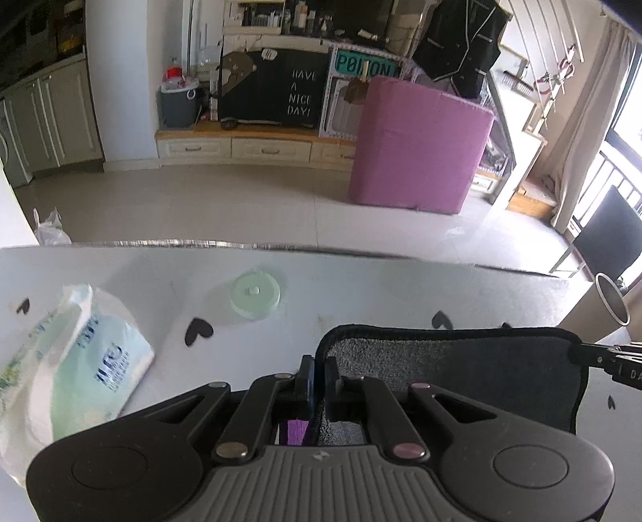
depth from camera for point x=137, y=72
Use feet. 3.6
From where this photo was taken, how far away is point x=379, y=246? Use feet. 4.9
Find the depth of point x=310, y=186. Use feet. 5.6
